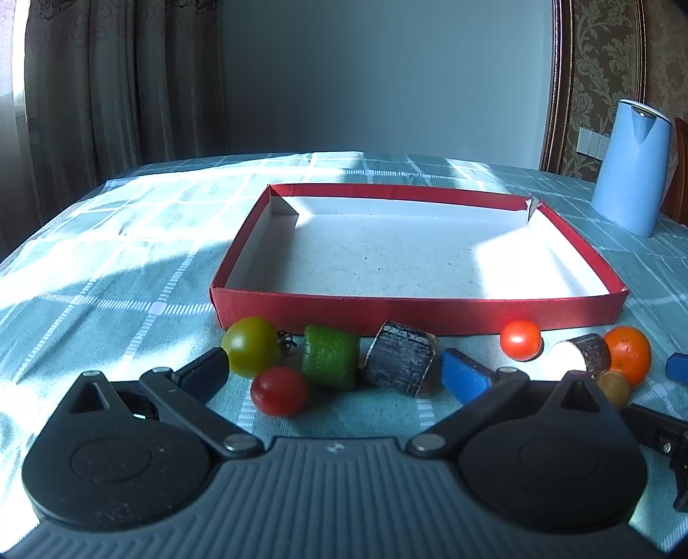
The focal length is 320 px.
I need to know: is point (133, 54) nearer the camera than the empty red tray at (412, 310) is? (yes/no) no
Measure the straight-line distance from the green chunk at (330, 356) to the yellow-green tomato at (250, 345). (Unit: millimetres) 40 millimetres
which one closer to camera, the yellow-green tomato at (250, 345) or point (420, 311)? the yellow-green tomato at (250, 345)
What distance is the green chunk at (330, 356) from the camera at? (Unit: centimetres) 15.2 centimetres
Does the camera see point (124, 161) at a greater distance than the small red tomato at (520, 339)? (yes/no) yes
